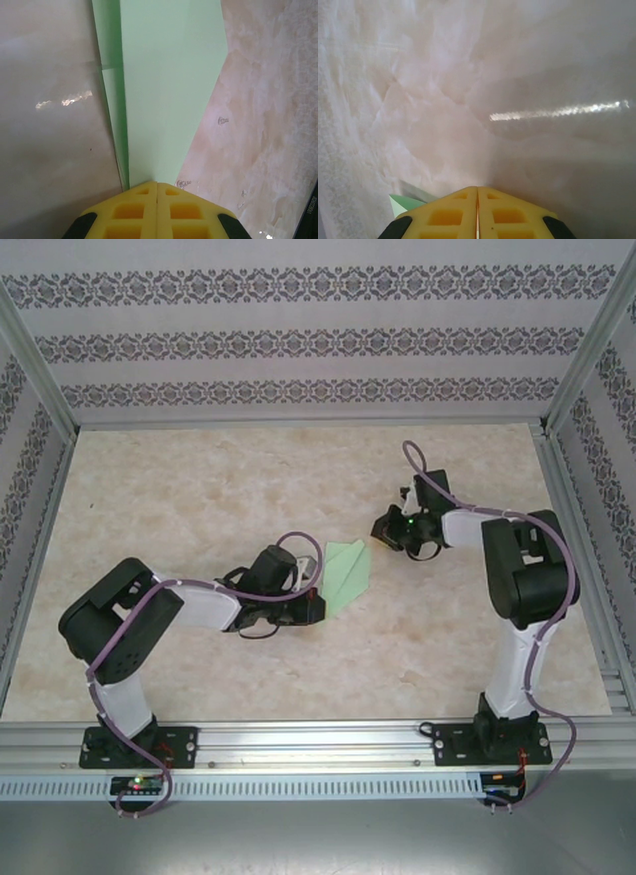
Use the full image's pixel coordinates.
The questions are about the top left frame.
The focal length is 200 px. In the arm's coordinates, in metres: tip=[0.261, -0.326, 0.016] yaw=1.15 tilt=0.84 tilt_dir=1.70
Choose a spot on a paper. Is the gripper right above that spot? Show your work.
Paper: pixel (169, 84)
Going straight down, the gripper lands at: (151, 190)
Error right in the image: about 0.009 m
Error up in the image: about 0.052 m
Image right, in the arm's axes = (cos(yaw), sin(yaw)) = (cos(1.15), sin(1.15)) = (0.408, 0.913)
Image up, in the arm's axes = (-sin(yaw), cos(yaw)) = (-0.913, 0.408)
Move = error right * image right + error up * image up = 0.009 * (0.408, 0.913) + 0.052 * (-0.913, 0.408) = (-0.044, 0.029) m
New position = tip + move = (0.261, -0.326) + (-0.044, 0.029) = (0.217, -0.297) m
Distance to move = sqrt((-0.044)^2 + 0.029^2) = 0.053 m
Lined up (within 0.02 m)? 0.053 >= 0.02, so no
